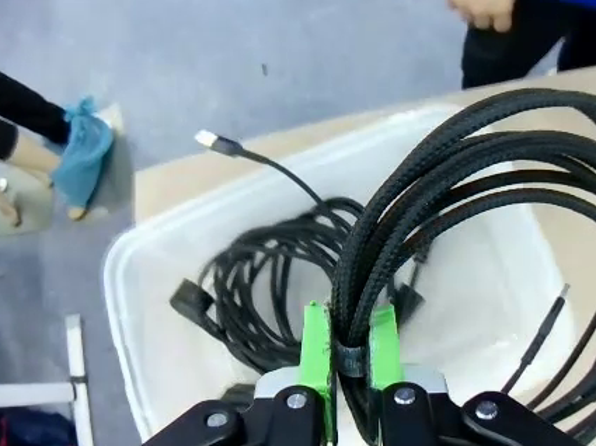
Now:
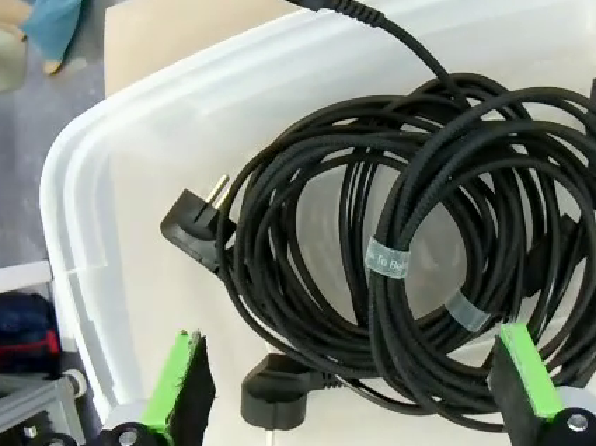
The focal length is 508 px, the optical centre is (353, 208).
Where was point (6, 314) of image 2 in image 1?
[29, 428]
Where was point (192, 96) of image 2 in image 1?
[187, 222]
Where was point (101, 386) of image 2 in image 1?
[130, 377]
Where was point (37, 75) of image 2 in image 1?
[62, 219]
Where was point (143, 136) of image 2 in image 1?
[161, 245]
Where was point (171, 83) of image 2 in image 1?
[176, 215]
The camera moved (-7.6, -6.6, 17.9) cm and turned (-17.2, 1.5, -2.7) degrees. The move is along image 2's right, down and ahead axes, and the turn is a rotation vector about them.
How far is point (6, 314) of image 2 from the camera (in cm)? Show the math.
In image 1: (29, 428)
Lens distortion: too large to triangulate
Depth by eye ≈ 122.8 cm
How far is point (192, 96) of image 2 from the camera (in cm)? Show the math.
In image 1: (187, 222)
Lens distortion: too large to triangulate
Depth by eye ≈ 20.3 cm
